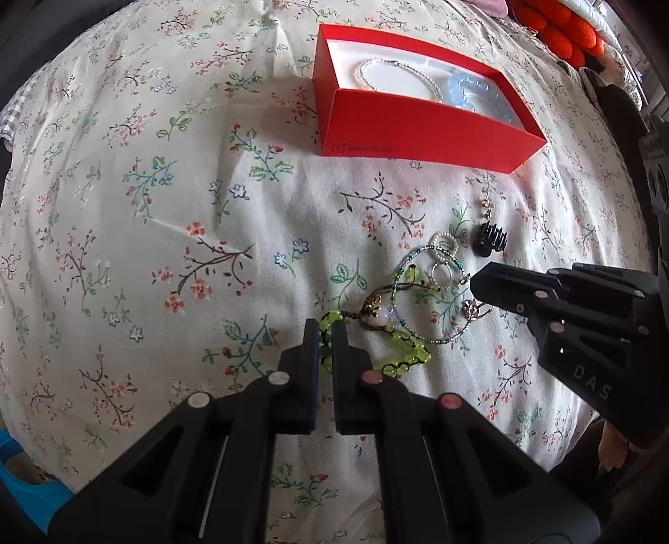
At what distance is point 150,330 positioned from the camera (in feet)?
0.381

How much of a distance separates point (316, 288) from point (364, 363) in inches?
2.26

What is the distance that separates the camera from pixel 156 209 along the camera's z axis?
13.3 centimetres

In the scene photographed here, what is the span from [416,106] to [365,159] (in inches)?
2.11

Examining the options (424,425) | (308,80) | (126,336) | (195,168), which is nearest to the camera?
(424,425)

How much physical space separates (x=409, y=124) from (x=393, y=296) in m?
0.103

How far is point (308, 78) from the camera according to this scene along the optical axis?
0.573 ft

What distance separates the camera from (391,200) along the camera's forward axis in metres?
0.153

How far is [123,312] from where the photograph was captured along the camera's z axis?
4.52 inches

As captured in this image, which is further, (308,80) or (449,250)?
(308,80)

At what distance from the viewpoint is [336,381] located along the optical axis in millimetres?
79

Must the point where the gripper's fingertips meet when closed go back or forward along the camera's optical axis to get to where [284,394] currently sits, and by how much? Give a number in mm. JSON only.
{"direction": "back", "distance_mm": 57}

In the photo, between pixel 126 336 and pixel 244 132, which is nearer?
pixel 126 336

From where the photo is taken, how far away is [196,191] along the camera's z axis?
0.452 feet

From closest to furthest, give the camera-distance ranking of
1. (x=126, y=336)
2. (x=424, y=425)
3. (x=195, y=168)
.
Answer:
1. (x=424, y=425)
2. (x=126, y=336)
3. (x=195, y=168)

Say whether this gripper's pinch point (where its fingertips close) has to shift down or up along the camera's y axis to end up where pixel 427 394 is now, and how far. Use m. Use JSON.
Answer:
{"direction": "down", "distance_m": 0.042}

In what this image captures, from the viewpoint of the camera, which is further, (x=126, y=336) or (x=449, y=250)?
(x=449, y=250)

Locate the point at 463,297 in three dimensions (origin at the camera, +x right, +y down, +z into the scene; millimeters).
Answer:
(90, 22, 148)

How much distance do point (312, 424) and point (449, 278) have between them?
0.407 ft

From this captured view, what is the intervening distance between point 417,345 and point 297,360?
8.0cm

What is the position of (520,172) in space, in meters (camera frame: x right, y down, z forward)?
(0.190, -0.087, 0.182)

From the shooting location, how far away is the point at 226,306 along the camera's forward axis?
12.8 cm

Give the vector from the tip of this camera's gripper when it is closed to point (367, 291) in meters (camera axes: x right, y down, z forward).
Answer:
(0.025, -0.019, 0.011)

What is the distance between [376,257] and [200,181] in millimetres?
116

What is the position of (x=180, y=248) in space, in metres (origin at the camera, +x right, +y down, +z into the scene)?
(-0.080, -0.008, 0.129)

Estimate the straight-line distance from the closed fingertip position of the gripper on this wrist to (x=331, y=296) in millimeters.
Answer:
19

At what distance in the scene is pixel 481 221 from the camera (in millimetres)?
162
